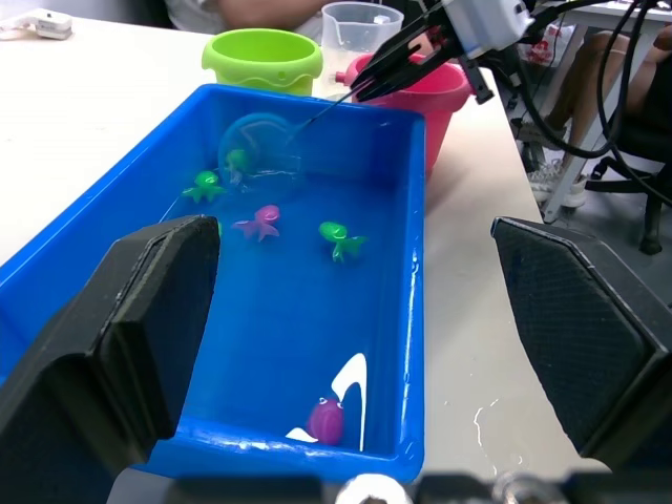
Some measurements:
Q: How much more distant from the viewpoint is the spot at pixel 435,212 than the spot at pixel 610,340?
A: around 29.4cm
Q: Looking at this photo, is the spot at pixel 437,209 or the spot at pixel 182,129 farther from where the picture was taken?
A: the spot at pixel 437,209
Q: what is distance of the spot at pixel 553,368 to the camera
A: around 7.5cm
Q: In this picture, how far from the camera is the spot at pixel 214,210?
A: around 31.7cm
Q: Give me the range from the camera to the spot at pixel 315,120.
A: around 32.5cm
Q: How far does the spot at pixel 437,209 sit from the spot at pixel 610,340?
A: around 30.6cm
